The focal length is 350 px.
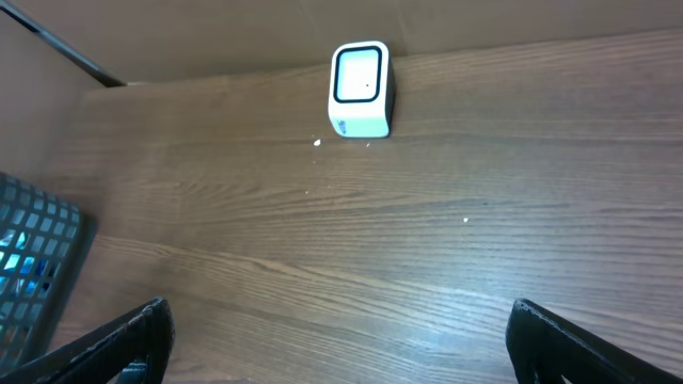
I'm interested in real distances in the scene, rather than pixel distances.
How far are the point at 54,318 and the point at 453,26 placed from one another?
0.852 metres

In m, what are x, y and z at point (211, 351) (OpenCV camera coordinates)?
(-0.186, 0.237, 0.506)

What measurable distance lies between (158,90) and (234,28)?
0.308 m

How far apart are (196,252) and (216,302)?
3.91 inches

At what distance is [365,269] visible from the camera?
0.473 meters

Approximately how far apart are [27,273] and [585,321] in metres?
0.822

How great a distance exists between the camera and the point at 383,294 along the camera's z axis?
1.478 feet

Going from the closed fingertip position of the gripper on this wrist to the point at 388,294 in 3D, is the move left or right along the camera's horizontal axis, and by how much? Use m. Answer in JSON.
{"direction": "right", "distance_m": 0.066}

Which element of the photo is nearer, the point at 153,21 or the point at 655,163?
the point at 655,163

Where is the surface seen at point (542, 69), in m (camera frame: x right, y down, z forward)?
(0.293, -0.173, 0.493)

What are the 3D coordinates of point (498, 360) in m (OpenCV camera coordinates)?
(0.177, 0.187, 0.379)

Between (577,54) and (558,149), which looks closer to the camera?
(558,149)

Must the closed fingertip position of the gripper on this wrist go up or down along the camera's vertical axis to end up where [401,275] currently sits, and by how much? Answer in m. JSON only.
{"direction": "down", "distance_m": 0.077}

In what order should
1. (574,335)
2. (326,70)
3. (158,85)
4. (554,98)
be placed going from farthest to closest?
(158,85), (326,70), (554,98), (574,335)

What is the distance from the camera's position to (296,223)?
53.9cm

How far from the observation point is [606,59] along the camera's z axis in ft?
1.528

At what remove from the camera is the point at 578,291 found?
1.237 feet

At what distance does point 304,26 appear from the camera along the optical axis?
0.589 m

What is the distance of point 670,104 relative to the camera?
41.7cm

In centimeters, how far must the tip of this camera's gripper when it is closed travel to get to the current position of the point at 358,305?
38.2

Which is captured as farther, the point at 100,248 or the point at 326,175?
the point at 100,248

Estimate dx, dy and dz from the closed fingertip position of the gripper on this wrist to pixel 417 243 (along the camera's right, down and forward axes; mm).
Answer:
(106, 36, 365)

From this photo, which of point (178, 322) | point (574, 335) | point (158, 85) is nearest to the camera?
point (574, 335)

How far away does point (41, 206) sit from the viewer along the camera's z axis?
598 millimetres

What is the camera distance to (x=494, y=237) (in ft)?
1.408

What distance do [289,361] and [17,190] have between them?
0.528 metres

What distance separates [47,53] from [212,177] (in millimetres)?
662
